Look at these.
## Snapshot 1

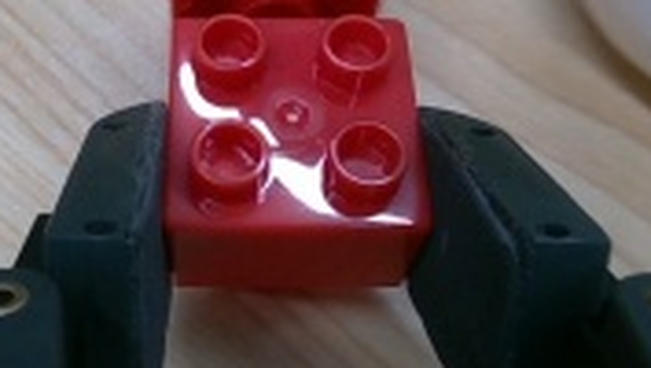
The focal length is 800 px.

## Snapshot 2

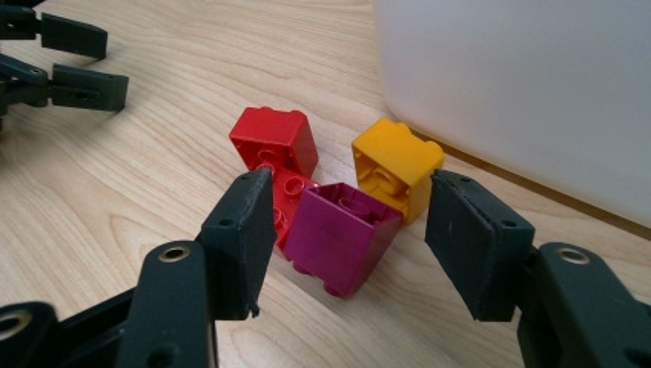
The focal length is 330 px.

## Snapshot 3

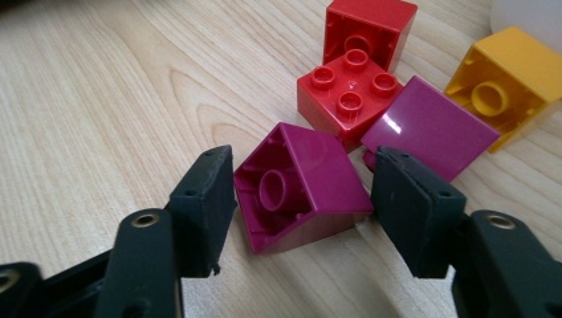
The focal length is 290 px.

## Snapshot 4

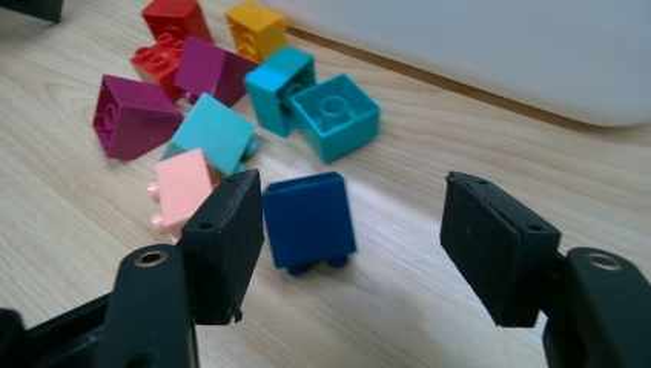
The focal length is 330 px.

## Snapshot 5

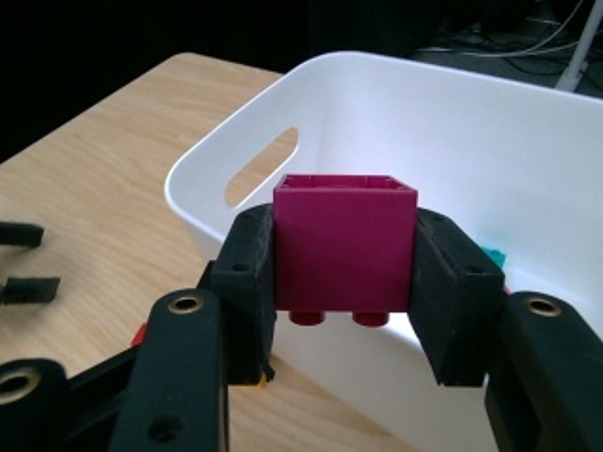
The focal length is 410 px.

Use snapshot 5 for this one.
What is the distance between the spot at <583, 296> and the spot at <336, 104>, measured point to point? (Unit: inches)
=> 9.1 inches
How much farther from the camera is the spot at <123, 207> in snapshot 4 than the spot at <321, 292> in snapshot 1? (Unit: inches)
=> 1.6 inches
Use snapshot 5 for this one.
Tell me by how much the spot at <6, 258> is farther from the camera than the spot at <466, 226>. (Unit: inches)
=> 3.0 inches
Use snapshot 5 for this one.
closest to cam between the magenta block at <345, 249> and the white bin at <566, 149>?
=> the magenta block
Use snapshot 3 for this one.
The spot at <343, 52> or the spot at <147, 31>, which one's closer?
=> the spot at <343, 52>
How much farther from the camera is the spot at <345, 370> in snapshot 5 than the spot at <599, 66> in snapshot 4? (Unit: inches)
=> 3.2 inches
